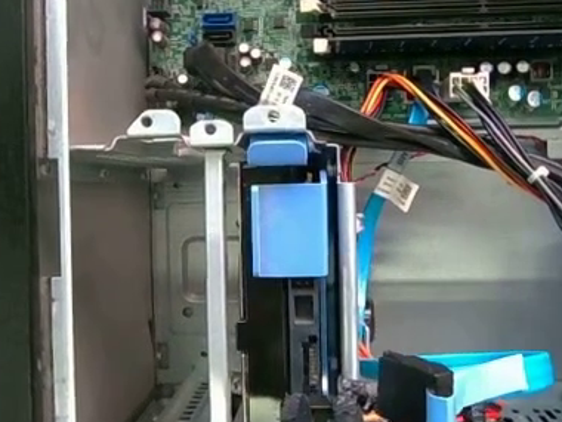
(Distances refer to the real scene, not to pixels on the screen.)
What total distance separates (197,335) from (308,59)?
0.159m

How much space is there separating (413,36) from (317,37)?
0.046 m

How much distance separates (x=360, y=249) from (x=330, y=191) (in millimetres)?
92

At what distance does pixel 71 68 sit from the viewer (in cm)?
21.6

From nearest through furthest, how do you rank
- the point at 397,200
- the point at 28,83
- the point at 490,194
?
the point at 28,83, the point at 397,200, the point at 490,194

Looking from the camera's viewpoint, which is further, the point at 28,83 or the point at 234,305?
the point at 234,305

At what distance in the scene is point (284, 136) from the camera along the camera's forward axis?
16.3 centimetres

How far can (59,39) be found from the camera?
0.511 feet

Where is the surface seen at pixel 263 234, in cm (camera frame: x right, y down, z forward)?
(-0.5, 0.7, 16.4)

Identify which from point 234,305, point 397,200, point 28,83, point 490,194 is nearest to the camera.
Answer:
point 28,83

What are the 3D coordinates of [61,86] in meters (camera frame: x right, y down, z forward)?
(-0.059, -0.033, 0.156)

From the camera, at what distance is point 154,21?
0.966 ft

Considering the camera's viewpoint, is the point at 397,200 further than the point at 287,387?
Yes

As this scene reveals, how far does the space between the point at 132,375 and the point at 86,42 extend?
0.149 metres

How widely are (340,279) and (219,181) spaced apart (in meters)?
0.046

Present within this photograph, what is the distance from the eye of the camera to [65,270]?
15.8 cm

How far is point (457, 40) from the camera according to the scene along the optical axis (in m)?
0.272

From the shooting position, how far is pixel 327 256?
0.167 m

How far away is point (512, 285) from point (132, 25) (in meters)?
0.239

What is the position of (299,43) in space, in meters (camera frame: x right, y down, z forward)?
(0.010, -0.086, 0.298)

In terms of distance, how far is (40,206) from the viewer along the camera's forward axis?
0.156 meters

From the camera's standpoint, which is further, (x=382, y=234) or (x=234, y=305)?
(x=382, y=234)

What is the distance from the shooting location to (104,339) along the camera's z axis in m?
0.241
